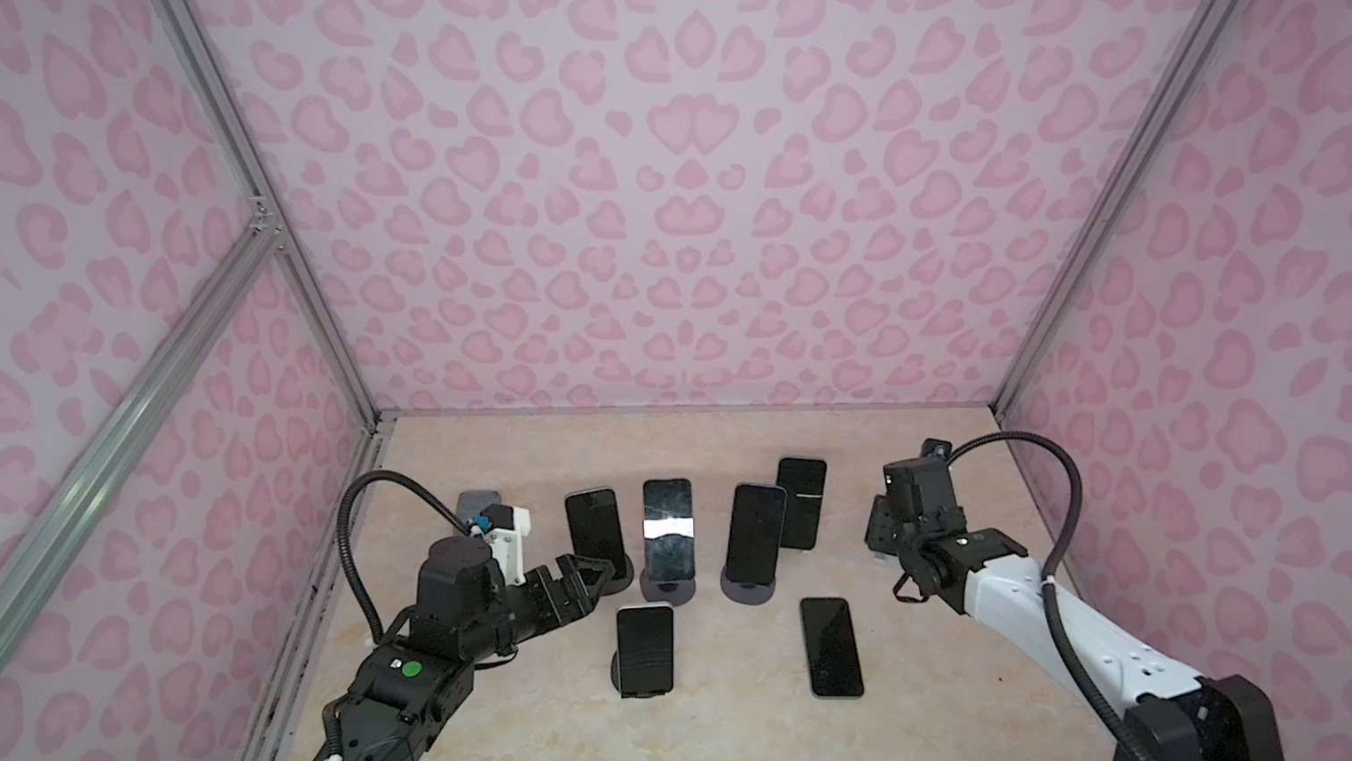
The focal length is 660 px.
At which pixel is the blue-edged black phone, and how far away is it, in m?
(758, 517), 0.920 m
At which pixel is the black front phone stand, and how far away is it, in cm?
(623, 694), 86.1 cm
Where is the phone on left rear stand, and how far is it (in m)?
(595, 519), 0.913 m
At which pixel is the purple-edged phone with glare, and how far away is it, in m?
(669, 526), 0.941 m
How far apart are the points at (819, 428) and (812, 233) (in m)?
0.36
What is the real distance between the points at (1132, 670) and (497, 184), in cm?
90.9
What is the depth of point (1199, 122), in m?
0.82
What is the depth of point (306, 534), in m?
1.08
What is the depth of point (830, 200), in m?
0.97
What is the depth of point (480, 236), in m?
1.00
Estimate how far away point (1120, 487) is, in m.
0.99
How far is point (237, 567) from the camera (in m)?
0.90
